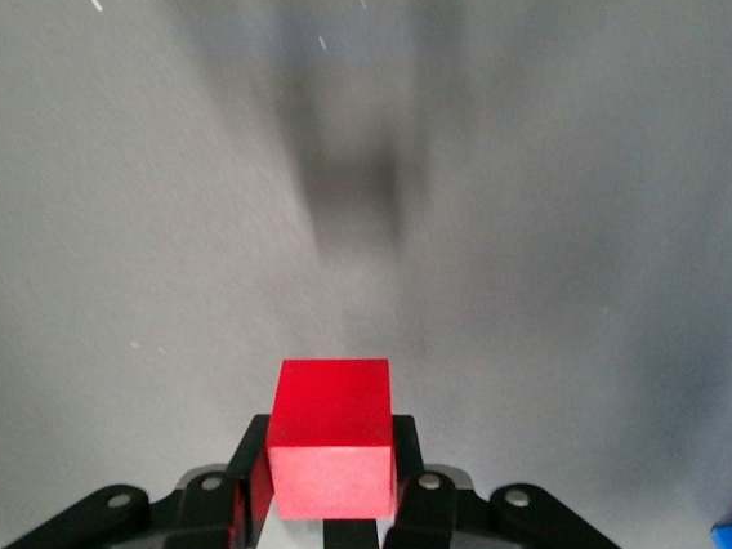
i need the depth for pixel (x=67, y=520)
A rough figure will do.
10 cm.
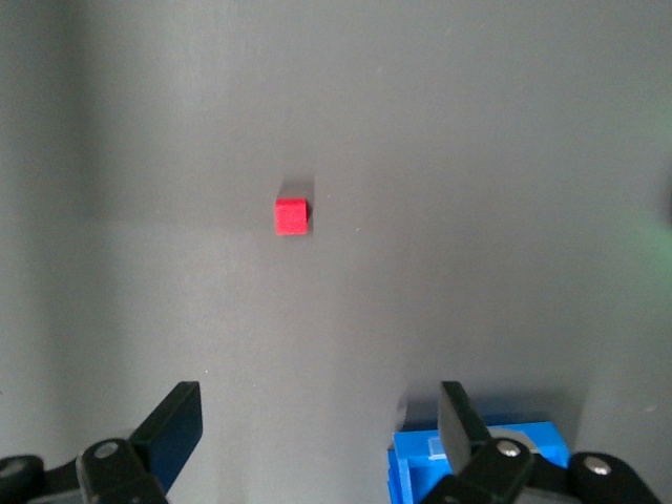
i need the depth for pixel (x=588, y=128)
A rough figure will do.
50 cm.
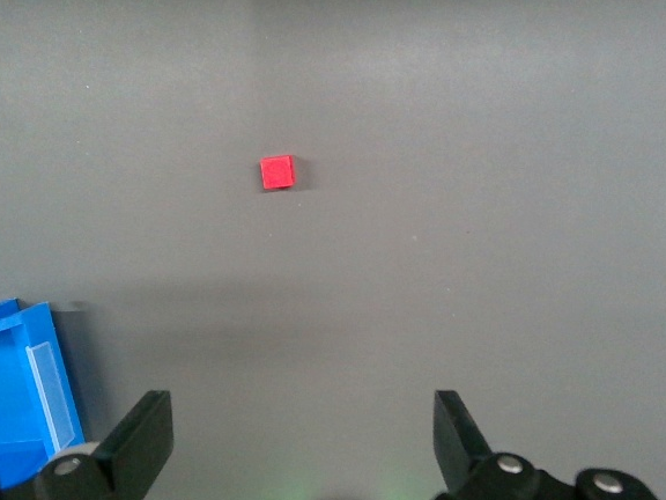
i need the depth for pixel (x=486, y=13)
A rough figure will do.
53 cm.
